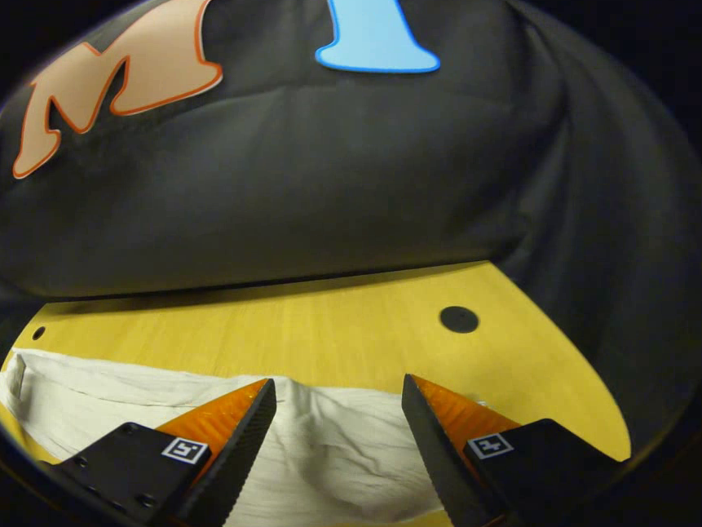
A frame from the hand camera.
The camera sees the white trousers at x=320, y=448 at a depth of 158mm.
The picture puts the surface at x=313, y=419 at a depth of 183mm.
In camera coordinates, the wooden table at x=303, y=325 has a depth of 295mm.
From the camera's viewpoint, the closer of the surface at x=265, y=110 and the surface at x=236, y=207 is the surface at x=265, y=110.
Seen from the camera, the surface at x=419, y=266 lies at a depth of 389mm.
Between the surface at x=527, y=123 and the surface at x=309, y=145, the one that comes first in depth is the surface at x=309, y=145.
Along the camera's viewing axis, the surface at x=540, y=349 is 240mm out.
